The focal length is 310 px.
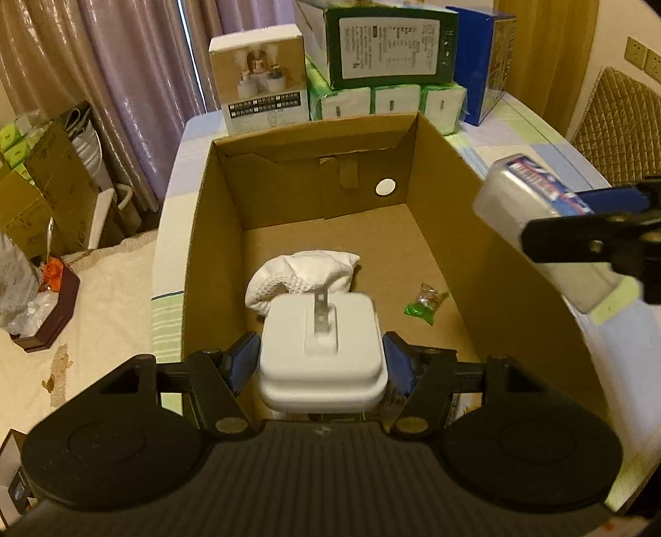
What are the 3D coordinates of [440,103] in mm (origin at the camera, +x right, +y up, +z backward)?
(192, 258, -426)

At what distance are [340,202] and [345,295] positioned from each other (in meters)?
0.22

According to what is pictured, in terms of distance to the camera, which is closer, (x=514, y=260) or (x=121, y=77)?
(x=514, y=260)

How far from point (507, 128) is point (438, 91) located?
21.6 cm

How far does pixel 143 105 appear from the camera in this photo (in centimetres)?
115.6

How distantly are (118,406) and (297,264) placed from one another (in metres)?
0.21

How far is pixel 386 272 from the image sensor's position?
0.32 meters

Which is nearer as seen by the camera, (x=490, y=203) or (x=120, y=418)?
(x=120, y=418)

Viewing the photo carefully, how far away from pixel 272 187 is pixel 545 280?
0.889ft

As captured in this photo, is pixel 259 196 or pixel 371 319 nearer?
pixel 371 319

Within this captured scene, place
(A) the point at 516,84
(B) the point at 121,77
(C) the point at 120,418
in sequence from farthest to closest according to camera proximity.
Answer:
(B) the point at 121,77 → (A) the point at 516,84 → (C) the point at 120,418

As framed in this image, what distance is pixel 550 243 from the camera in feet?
0.33

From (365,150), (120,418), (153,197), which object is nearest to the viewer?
(120,418)

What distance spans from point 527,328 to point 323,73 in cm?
42.2

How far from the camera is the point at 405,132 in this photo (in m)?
0.29

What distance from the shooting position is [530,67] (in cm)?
60.2

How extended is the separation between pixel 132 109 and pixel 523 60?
1.57m

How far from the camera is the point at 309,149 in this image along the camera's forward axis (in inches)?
11.48

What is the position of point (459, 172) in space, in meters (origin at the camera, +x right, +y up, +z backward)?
(0.117, 0.076, -0.237)

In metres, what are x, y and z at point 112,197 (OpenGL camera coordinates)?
(-0.872, 0.269, -1.046)

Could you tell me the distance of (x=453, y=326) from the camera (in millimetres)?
276

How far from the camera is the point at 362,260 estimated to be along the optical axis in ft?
1.08

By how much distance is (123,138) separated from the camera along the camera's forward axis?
1.19 m
